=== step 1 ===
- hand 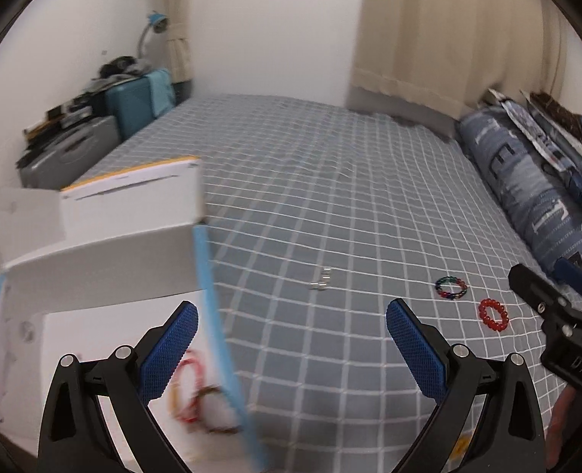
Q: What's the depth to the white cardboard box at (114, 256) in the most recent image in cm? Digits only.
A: 20.9
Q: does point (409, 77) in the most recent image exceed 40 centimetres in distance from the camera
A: Yes.
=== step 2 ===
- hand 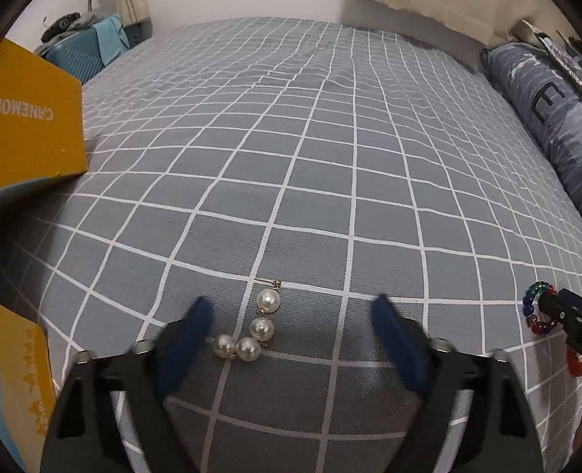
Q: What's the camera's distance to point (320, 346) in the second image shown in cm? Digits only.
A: 10.2
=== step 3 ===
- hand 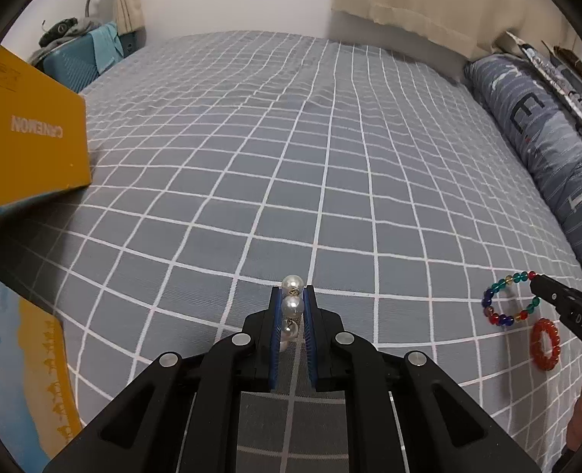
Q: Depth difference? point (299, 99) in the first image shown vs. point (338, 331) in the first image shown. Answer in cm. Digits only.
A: 72.4
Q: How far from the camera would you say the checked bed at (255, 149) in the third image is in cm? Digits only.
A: 25.7
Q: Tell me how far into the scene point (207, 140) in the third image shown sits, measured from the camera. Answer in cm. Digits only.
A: 26.5
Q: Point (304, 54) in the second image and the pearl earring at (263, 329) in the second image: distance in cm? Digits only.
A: 56.8
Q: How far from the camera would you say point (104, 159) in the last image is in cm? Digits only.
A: 23.6
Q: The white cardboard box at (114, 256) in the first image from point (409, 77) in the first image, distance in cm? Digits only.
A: 110.9
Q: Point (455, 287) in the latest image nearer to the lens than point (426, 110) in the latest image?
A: Yes.
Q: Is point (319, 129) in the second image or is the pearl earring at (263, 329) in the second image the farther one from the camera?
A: point (319, 129) in the second image
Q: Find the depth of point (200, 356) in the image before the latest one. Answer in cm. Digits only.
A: 9.5
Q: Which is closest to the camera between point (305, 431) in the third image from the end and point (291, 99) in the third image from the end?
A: point (305, 431) in the third image from the end
